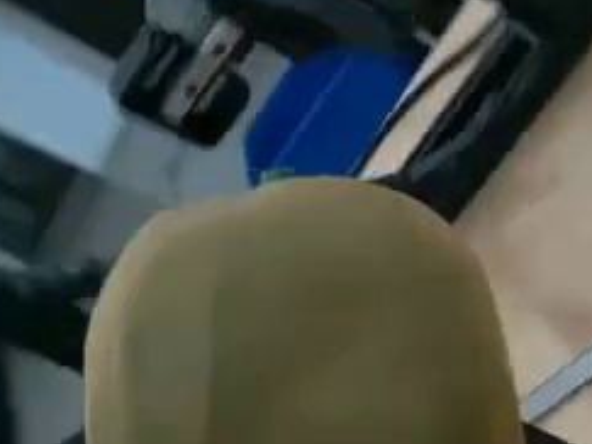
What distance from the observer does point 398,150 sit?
2.135 ft

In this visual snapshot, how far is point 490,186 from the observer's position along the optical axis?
0.53 meters

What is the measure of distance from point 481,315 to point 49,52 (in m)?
4.36

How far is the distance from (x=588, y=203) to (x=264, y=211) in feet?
1.33

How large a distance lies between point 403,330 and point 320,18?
22.6cm

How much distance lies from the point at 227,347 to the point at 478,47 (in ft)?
1.82

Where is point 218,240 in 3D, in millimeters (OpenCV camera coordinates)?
(-7, 2, 70)

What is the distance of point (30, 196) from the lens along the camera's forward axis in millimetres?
4458

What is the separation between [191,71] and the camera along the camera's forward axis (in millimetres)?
322

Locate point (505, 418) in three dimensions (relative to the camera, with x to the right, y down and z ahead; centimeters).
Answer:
(1.9, 1.8, 7.1)

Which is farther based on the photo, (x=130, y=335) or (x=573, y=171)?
(x=573, y=171)

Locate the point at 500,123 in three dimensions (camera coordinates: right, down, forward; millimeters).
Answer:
(129, -61, 524)

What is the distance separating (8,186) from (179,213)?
4643 mm

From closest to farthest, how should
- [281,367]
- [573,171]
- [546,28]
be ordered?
[281,367] → [573,171] → [546,28]

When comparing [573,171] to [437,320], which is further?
[573,171]

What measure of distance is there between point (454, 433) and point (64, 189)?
4.60 meters

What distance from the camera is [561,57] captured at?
0.51 metres

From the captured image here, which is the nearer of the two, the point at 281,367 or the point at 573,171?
the point at 281,367

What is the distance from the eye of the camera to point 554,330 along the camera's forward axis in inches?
16.61

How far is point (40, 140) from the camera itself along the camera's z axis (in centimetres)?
431.8

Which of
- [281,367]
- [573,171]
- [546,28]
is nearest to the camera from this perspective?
[281,367]

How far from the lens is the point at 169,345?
0.221ft

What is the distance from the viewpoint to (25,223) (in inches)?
177.91
